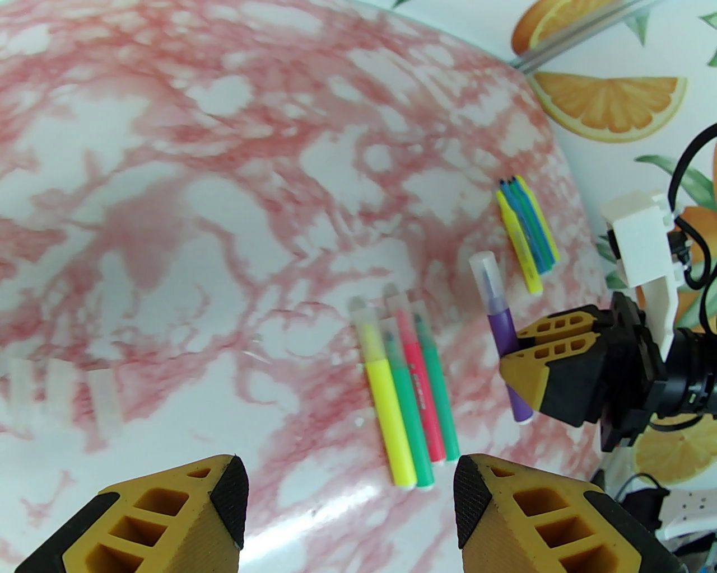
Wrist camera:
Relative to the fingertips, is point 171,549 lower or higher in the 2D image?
lower
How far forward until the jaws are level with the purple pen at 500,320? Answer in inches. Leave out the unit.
4.6
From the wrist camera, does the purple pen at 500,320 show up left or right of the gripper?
right
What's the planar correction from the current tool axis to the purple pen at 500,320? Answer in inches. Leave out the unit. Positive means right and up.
[4.0, -1.3]
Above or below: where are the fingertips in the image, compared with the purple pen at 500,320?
below
